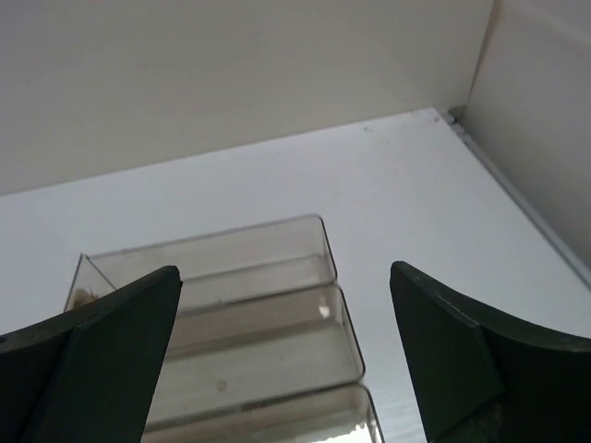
closer one (pixel (428, 310), pixel (349, 231)) = Pixel (428, 310)
deeper of the containers at (250, 278) and pixel (75, 290) = The containers at (250, 278)
distance camera to pixel (55, 371) = 0.073 metres
pixel (312, 270) depth = 0.370 metres
pixel (420, 124) camera depth = 0.519 metres
straight-line distance the containers at (250, 278) to pixel (561, 272) = 0.299 metres
viewer distance to pixel (561, 272) = 0.340 metres
